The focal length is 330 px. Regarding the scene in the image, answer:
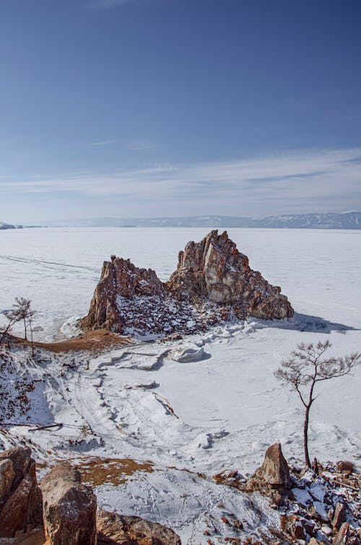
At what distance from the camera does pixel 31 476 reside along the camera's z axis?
765cm

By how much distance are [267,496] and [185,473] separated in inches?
119

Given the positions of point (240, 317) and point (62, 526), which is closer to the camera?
point (62, 526)

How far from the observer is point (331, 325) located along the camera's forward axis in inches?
1294

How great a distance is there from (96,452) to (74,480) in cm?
829

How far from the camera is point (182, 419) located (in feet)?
58.3

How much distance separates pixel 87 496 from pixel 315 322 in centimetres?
3177

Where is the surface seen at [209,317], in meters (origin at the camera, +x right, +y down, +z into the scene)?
(2.81, 4.49, 32.59)

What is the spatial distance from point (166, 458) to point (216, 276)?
2361 cm

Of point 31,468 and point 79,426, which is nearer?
point 31,468

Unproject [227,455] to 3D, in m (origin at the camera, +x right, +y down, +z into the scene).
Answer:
(2.07, 8.14, 14.66)

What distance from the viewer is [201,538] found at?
30.9 ft

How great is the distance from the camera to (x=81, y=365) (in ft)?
76.9

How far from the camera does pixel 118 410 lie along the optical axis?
18188 millimetres

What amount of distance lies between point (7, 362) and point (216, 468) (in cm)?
1423

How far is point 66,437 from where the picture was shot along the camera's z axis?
14930 mm

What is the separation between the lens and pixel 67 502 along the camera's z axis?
604 centimetres

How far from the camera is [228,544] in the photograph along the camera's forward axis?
933cm

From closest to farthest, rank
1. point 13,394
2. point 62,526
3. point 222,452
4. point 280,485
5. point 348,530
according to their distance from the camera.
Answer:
1. point 62,526
2. point 348,530
3. point 280,485
4. point 222,452
5. point 13,394

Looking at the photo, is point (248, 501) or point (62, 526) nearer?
point (62, 526)

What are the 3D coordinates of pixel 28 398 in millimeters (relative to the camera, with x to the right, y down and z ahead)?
(-8413, 6955, 18297)

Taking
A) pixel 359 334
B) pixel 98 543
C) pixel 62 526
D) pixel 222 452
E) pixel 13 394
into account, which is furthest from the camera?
pixel 359 334

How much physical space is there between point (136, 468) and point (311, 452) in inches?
312
